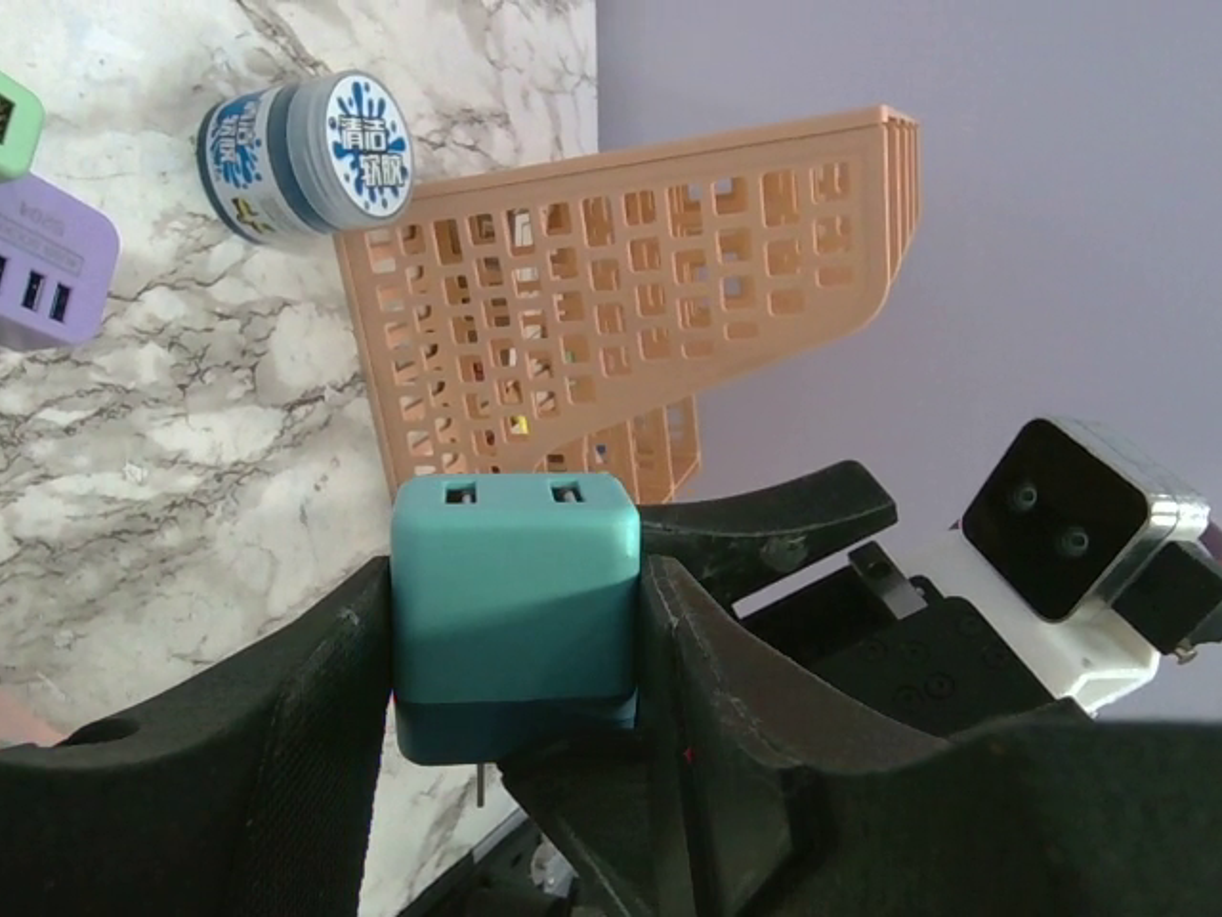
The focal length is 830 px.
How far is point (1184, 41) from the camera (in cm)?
61.4
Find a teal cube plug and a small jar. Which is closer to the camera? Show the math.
Teal cube plug: at (514, 612), depth ~ 13.0 cm
Small jar: at (308, 157), depth ~ 33.4 cm
Depths: 13.0 < 33.4
Answer: teal cube plug
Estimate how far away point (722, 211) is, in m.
0.356
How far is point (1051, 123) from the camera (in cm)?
65.2
